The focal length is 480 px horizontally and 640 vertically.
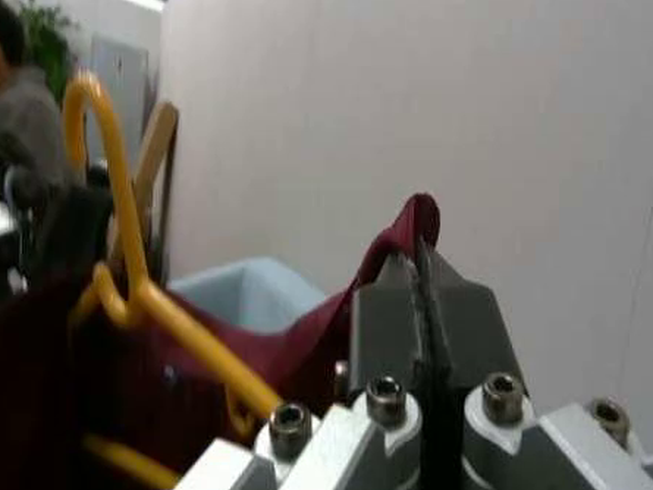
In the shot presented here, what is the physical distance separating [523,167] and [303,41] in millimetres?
997

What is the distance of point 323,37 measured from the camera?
1392 millimetres

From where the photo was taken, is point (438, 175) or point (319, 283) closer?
point (438, 175)

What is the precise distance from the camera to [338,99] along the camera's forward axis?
50.08 inches

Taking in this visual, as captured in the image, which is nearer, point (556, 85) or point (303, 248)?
point (556, 85)

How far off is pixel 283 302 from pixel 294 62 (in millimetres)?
630

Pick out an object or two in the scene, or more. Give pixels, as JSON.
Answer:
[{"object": "yellow hanger", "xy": [143, 279]}, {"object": "fabric", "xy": [410, 225]}]

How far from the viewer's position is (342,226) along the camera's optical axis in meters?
1.194

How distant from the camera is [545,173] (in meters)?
0.647

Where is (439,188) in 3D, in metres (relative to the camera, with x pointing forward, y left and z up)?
(0.853, -0.205, 0.076)

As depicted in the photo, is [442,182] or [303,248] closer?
[442,182]

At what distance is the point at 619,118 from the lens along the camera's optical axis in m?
0.553

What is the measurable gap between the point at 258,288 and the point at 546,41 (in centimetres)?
101.3

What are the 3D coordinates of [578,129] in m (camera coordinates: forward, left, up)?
(0.605, -0.332, 0.114)

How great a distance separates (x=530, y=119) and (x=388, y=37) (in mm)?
471

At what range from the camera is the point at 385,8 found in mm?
1096

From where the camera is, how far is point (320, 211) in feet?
4.296

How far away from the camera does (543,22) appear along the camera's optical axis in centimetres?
67.6
